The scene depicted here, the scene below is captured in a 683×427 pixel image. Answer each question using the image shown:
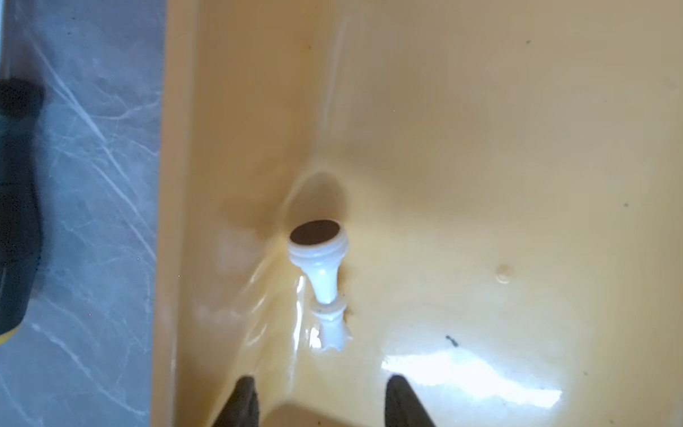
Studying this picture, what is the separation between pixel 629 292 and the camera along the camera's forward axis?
123 millimetres

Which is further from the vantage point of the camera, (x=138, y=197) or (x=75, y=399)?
(x=75, y=399)

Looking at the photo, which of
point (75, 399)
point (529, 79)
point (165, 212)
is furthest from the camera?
point (75, 399)

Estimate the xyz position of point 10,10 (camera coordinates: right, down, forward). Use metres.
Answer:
(-0.114, -0.065, 0.120)

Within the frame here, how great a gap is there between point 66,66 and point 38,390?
14.3 cm

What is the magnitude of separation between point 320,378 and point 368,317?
0.032m

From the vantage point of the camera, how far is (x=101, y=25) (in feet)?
0.398

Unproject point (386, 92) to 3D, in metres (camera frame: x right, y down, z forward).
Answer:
(0.013, -0.035, 0.115)

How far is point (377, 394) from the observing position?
0.482 feet

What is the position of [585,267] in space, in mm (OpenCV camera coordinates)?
(75, 15, 123)

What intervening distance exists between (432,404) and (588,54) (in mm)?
118

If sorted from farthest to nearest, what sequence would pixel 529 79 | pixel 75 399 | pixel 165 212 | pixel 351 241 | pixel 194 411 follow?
1. pixel 75 399
2. pixel 351 241
3. pixel 529 79
4. pixel 194 411
5. pixel 165 212

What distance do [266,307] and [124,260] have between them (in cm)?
6.5

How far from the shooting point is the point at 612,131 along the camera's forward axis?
0.361ft

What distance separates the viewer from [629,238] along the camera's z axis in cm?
11.8

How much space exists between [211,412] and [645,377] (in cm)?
13.4

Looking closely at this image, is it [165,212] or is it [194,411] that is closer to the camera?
[165,212]

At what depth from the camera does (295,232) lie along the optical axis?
12.3 centimetres

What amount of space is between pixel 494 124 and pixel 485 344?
7.0 centimetres

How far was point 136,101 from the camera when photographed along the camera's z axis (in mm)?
128

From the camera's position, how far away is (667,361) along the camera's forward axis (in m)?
0.128

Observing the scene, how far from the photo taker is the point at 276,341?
0.141 m

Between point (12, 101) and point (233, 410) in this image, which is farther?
point (12, 101)
